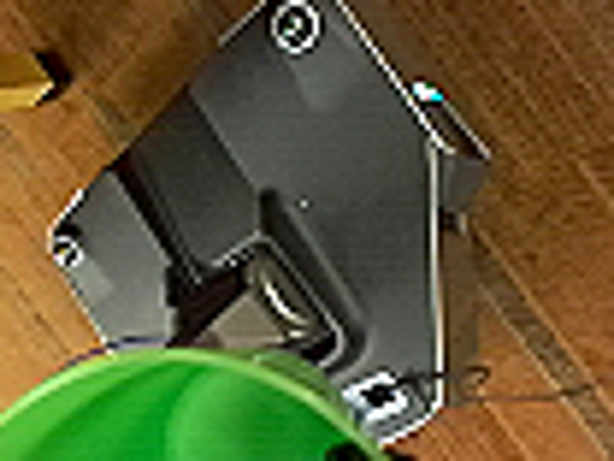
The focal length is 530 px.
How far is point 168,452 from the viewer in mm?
172

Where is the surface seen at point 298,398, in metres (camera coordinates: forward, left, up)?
(0.144, 0.002, -0.045)

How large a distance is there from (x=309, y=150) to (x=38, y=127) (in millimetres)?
812

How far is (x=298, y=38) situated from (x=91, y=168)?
0.72m

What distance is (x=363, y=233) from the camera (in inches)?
25.63

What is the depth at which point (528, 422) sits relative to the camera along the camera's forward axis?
100.4cm

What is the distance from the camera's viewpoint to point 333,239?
671 millimetres

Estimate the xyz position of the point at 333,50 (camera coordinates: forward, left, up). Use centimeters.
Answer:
(60.3, -3.0, 20.4)

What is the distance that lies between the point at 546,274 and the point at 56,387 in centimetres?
89.6

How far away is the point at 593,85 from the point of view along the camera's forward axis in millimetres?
791

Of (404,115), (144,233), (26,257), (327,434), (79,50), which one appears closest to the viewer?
(327,434)

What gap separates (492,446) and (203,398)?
103.1 cm

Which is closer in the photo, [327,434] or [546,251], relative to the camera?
[327,434]

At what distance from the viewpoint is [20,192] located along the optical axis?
1.27 metres

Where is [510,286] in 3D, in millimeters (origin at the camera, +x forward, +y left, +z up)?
(929, -349, -97)

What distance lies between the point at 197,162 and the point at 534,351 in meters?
0.67

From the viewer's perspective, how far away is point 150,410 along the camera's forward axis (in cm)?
16.8

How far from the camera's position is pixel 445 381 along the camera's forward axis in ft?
2.15

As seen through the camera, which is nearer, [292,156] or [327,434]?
[327,434]

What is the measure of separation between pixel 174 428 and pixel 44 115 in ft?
3.81

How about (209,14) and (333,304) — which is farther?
(209,14)

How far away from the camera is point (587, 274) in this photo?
881 mm

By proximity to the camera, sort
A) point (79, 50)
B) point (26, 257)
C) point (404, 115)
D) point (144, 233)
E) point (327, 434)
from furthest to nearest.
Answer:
point (26, 257) > point (79, 50) > point (144, 233) > point (404, 115) > point (327, 434)
